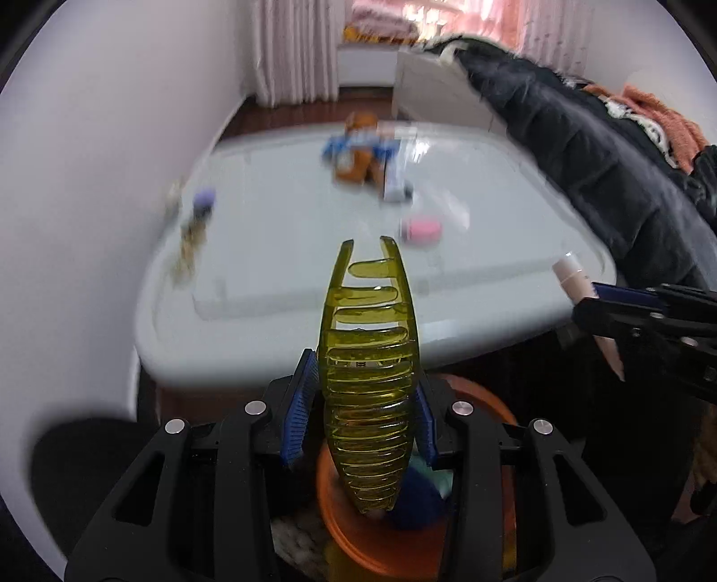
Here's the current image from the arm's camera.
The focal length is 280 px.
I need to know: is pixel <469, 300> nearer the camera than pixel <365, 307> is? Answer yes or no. No.
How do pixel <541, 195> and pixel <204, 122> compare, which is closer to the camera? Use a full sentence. Between pixel <541, 195> and pixel <204, 122>, the lens is nearest to pixel <541, 195>.
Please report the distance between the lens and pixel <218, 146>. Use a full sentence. Pixel <218, 146> appears at a camera distance of 1079 millimetres.
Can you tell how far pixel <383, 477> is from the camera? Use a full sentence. Pixel <383, 477> has a depth from the camera of 106 millimetres.
